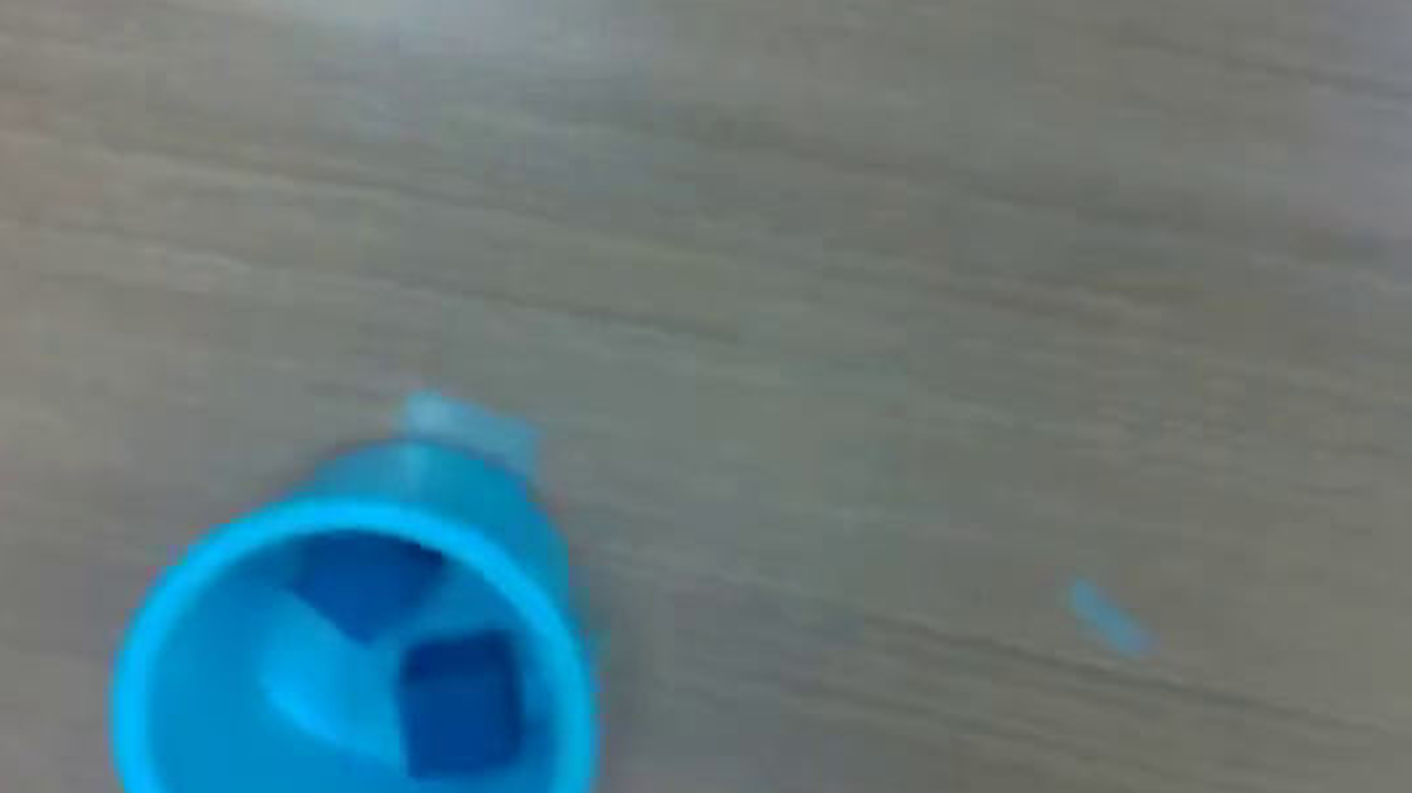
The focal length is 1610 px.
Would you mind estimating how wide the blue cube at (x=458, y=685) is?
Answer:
0.029 m
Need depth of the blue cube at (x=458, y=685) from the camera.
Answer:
0.369 m
